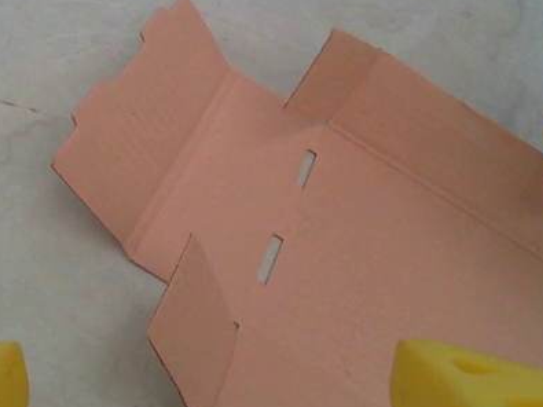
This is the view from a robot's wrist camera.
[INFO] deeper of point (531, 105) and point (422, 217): point (531, 105)
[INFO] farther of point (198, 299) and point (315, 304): point (315, 304)
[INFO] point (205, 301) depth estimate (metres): 0.164
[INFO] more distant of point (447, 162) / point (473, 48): point (473, 48)
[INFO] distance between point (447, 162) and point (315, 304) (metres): 0.092
